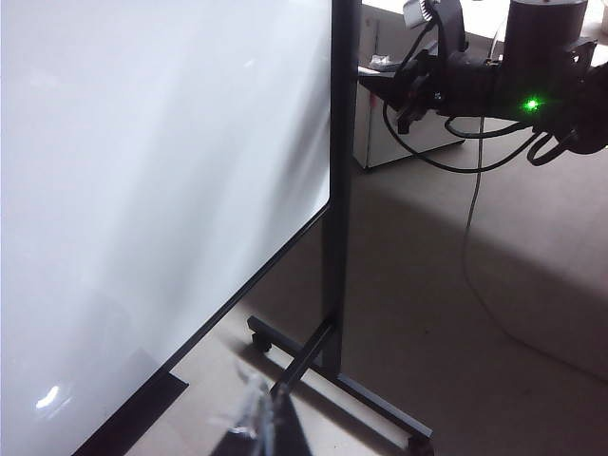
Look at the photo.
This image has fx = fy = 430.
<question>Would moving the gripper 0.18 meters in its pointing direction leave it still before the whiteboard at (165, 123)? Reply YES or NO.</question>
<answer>YES</answer>
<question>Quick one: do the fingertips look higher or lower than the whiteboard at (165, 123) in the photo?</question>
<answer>lower</answer>
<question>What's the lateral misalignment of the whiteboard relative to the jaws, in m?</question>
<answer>left 0.105</answer>
